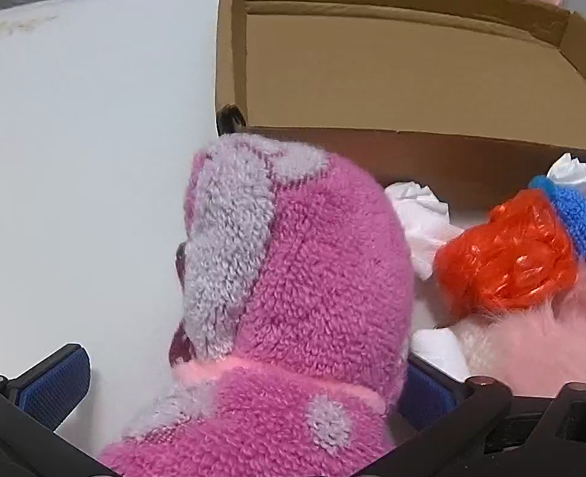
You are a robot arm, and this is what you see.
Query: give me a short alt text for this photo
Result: gripper around a fuzzy pink item near a cardboard box and assorted colorful objects.
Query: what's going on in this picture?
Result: a fuzzy pink and pale grey plush-looking thing sits between two gripper fingers on a white surface, with a cardboard box behind it and a pile of colorful soft and crinkly items to the right.
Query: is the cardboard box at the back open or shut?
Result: open
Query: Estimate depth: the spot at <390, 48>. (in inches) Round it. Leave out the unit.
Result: 12
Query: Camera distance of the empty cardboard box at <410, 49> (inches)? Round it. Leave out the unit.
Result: 12
